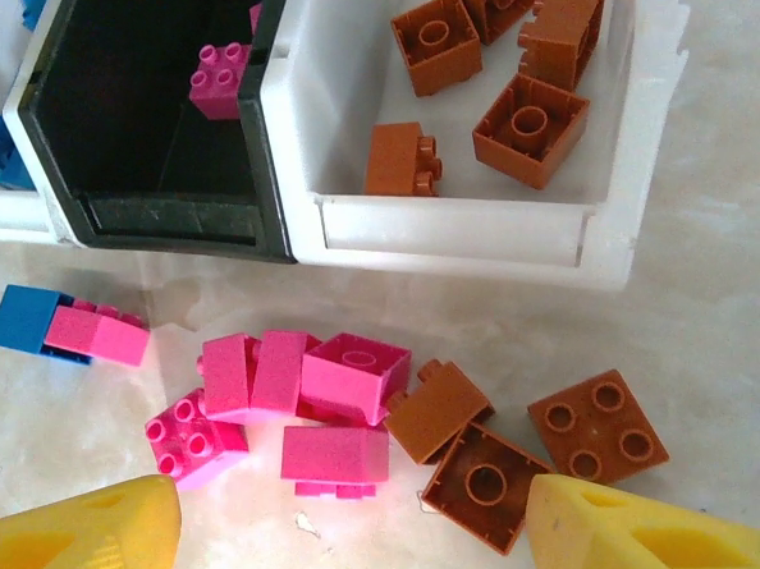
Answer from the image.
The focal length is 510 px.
Suppose a robot labels objects in order along a horizontal pass, and the pink lego at (x=218, y=76) gets an earlier label than the blue lego at (x=24, y=312). Did it start at the left or right?
Answer:
right
If the photo were rotated 90 degrees clockwise, which would be further left: the pink brick at (x=227, y=363) or the pink block at (x=195, y=449)?
Answer:
the pink block
Suppose this picture is shown in an ordinary, unmirrored preview. Does the blue lego at (x=24, y=312) appear on the left or right side of the pink brick at (x=227, y=363)?
Answer:
left
For a loop over y counting up from 0 in top-left-origin pixel coordinates, which is reached first, the pink lego at (x=218, y=76) or the pink brick at (x=227, y=363)?
Answer:
the pink lego
Seen from the camera, would moving rightward make the gripper's sideways miss of the pink brick at (x=227, y=363) worse?
Answer:
yes
